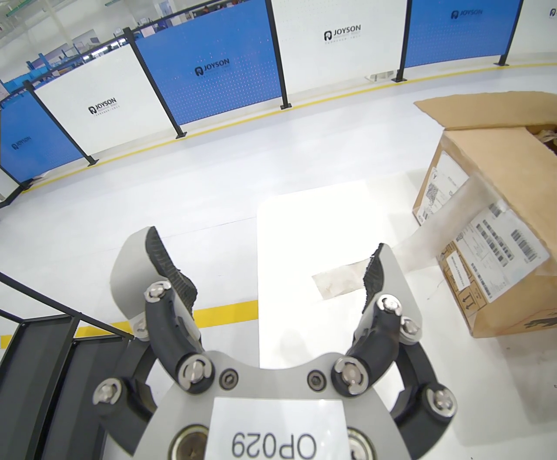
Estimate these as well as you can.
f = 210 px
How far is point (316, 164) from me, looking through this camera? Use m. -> 1.652 m
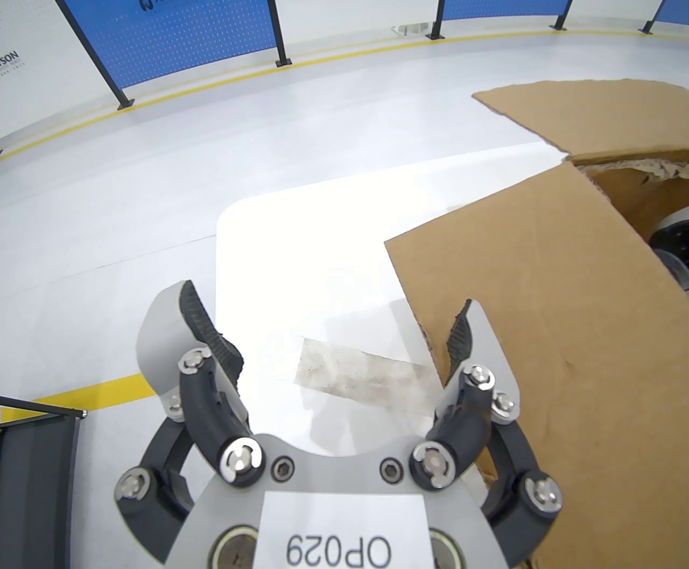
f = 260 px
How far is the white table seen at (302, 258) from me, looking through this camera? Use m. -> 0.324 m
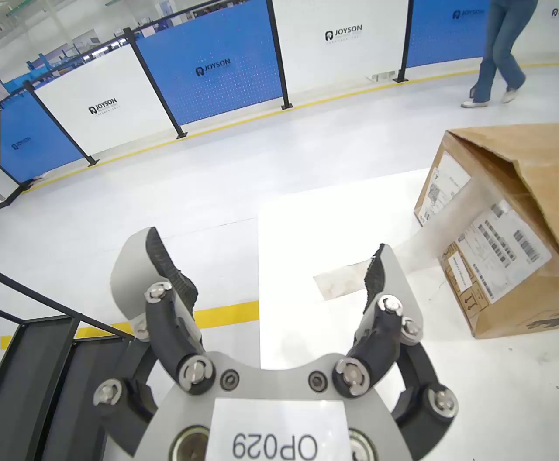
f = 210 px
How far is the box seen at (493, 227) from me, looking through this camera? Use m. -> 0.220 m
